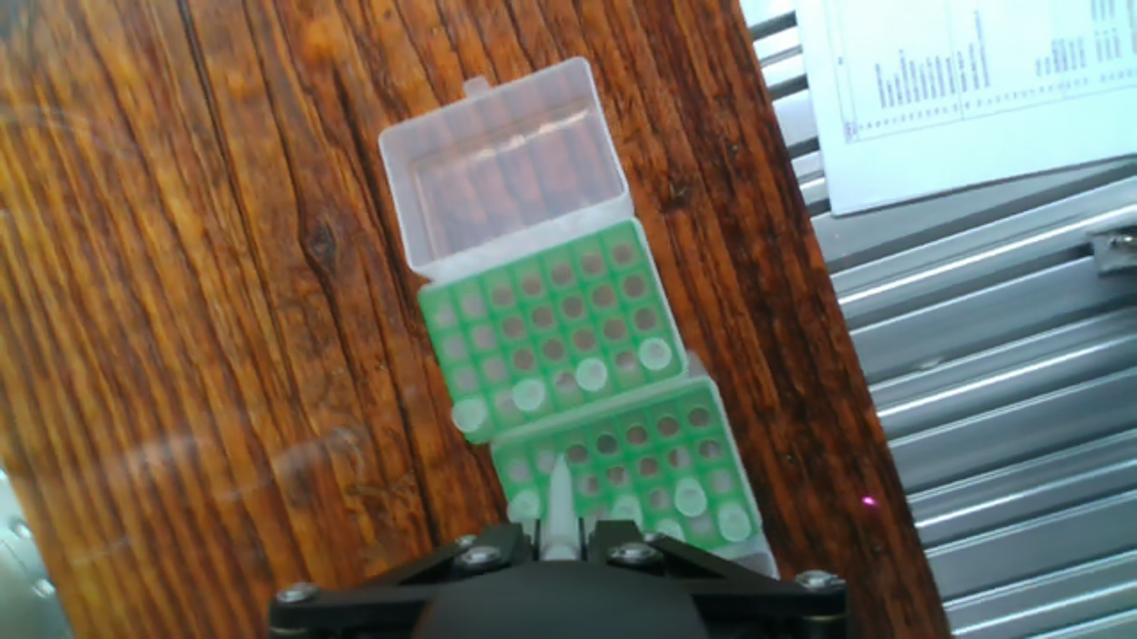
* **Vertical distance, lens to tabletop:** 22.3 inches
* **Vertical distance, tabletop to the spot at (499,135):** 1.4 inches
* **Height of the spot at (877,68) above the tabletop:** 0.0 inches
